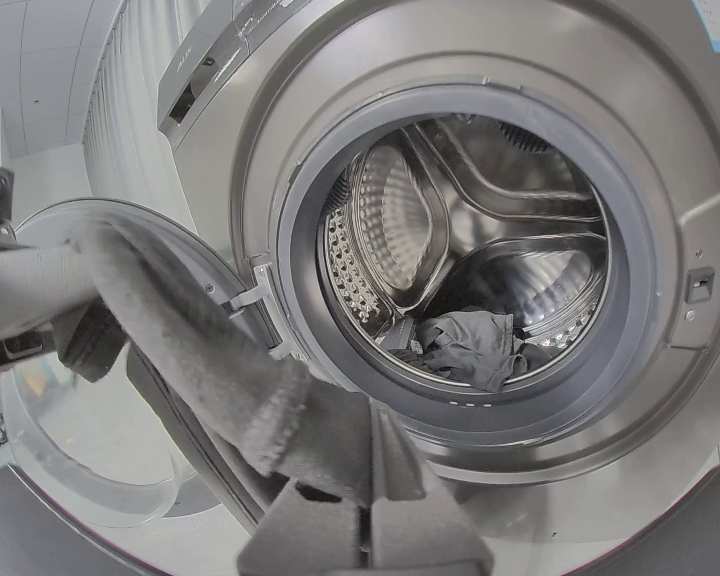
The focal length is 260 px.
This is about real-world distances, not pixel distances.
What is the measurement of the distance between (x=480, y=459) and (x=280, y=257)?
12.22 inches

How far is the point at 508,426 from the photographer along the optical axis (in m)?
0.216

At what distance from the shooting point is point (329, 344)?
0.306 meters

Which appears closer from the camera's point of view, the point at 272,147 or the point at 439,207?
the point at 272,147

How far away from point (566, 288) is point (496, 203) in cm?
21.4

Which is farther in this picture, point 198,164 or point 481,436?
point 198,164

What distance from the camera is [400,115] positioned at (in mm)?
140

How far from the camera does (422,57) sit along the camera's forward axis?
12.1 cm

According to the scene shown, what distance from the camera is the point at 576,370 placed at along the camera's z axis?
7.48 inches

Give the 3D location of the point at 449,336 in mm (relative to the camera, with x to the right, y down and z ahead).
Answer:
(139, 77, 390)

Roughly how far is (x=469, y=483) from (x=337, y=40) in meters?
0.458

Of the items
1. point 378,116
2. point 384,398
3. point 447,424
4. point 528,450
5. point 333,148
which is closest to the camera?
point 378,116

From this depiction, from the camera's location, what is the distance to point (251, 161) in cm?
22.4

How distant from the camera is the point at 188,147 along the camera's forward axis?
258 millimetres

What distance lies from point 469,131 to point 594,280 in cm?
33.6

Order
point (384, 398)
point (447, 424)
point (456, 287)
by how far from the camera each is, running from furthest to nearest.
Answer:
1. point (456, 287)
2. point (384, 398)
3. point (447, 424)

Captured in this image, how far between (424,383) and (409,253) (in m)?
0.270

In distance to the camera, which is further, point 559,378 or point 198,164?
point 198,164

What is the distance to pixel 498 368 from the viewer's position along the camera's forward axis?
0.299 m

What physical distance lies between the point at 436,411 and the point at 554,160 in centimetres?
40.6

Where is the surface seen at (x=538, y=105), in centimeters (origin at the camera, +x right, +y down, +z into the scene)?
(9.8, -9.7, 10.2)

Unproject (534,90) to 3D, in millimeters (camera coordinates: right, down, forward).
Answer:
(97, -106, 100)

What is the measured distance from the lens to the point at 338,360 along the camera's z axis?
1.004 ft
